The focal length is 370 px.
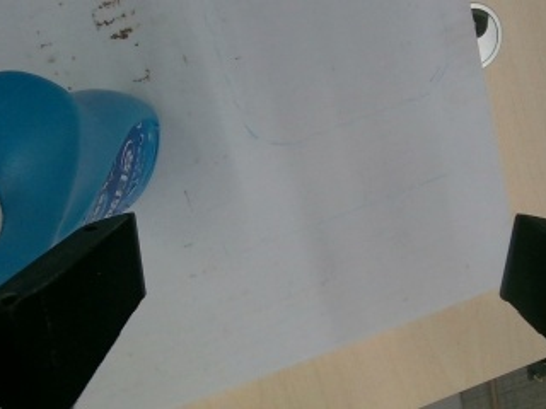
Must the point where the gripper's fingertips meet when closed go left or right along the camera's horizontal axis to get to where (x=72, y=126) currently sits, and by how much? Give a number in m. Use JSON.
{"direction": "left", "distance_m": 0.090}

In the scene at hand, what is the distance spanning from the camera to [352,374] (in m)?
0.356

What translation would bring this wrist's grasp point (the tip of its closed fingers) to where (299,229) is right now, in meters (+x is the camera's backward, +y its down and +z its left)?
(-0.206, 0.015, -0.010)

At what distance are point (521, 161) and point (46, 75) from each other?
408 mm

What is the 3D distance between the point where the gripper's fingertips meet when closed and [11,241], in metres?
0.108

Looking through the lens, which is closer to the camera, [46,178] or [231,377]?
[46,178]

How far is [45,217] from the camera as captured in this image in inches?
5.54

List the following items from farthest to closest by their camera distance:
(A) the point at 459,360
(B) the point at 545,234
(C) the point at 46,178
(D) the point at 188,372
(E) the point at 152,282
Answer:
1. (A) the point at 459,360
2. (D) the point at 188,372
3. (E) the point at 152,282
4. (C) the point at 46,178
5. (B) the point at 545,234

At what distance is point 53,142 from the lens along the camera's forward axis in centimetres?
13.9

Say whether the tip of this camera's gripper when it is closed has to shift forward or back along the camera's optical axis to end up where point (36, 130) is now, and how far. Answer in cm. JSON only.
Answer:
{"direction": "forward", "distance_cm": 2.4}

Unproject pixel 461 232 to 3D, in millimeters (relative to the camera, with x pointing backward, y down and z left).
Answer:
(-332, 26, -173)

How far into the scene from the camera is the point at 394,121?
0.305 metres

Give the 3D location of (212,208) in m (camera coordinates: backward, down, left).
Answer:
(-0.308, 0.004, 0.049)

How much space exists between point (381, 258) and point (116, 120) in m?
0.241

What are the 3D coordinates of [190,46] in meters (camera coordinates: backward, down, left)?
(-0.280, -0.119, 0.062)

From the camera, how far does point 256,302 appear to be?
329 mm

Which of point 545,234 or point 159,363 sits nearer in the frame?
point 545,234

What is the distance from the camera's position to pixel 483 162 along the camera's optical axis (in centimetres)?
31.9

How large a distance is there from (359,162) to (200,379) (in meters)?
0.241

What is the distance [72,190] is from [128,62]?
0.546 ft

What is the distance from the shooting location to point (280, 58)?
0.287 metres

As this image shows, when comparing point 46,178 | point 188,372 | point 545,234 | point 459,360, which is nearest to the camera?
point 545,234

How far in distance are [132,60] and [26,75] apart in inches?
5.82

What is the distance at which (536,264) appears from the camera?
83 mm

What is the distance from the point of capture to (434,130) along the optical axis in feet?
1.015

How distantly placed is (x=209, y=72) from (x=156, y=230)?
0.134m

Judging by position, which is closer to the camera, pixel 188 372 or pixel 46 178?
pixel 46 178
